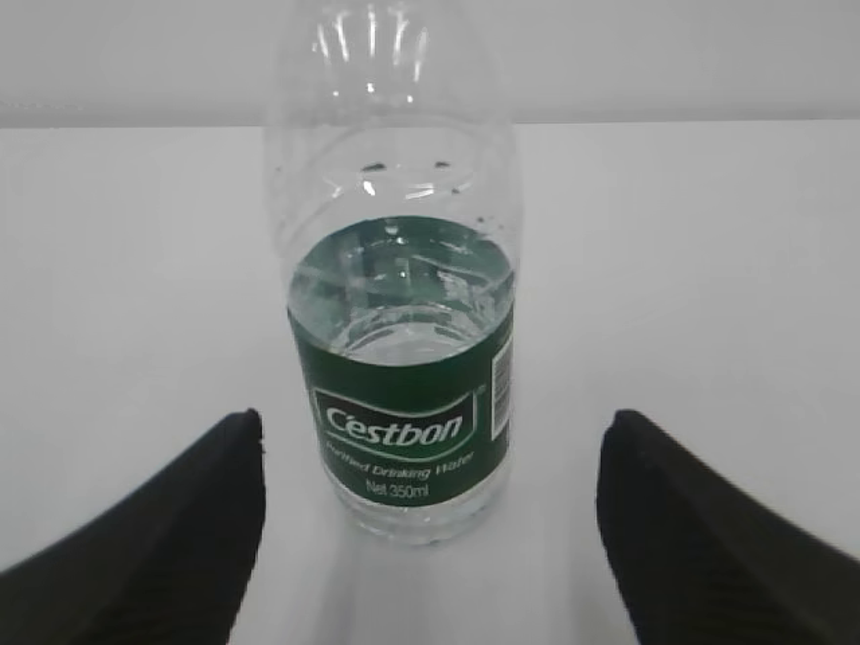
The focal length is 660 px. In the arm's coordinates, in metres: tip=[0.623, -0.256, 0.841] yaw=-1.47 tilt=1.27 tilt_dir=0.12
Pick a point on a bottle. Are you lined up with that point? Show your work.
Bottle: pixel (398, 403)
Where the gripper would land if it went straight down: (438, 627)
Gap right in the image ≈ -0.008 m
Gap up in the image ≈ 0.025 m
Image right, in the arm's axes = (cos(yaw), sin(yaw)) = (cos(-1.47), sin(-1.47)) = (0.101, -0.995)
Image up, in the arm's axes = (-sin(yaw), cos(yaw)) = (0.995, 0.101)
Move = gap right × image right + gap up × image up = -0.008 × (0.101, -0.995) + 0.025 × (0.995, 0.101) = (0.024, 0.010) m
Target = tip + move = (0.623, -0.256) + (0.024, 0.010) = (0.647, -0.246) m
Distance to move = √(0.024² + 0.010²) = 0.026 m
Lined up (within 0.02 m)? 0.026 ≥ 0.02, so no
